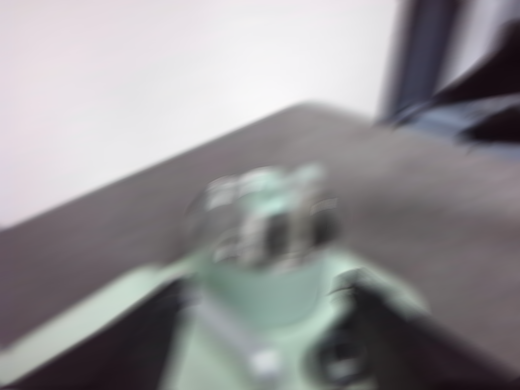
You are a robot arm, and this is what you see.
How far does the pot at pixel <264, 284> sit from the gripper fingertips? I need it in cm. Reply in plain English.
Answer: Around 22.3 centimetres to the pot at pixel <264, 284>.
